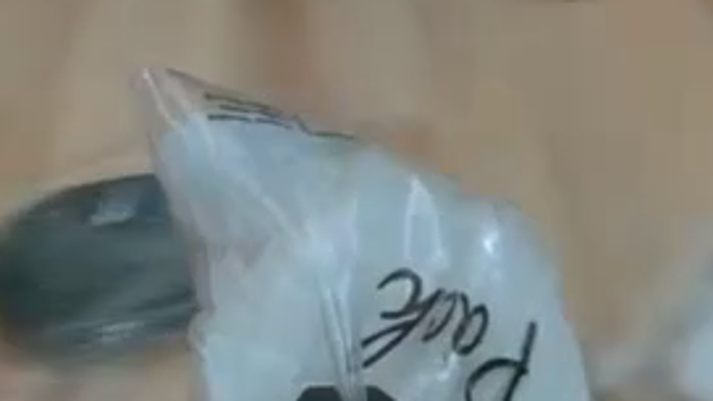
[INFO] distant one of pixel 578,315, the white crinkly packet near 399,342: Pixel 578,315
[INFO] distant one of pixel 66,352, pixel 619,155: Pixel 619,155
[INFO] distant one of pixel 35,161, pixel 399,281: Pixel 35,161
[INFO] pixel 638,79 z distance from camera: 14.5 inches
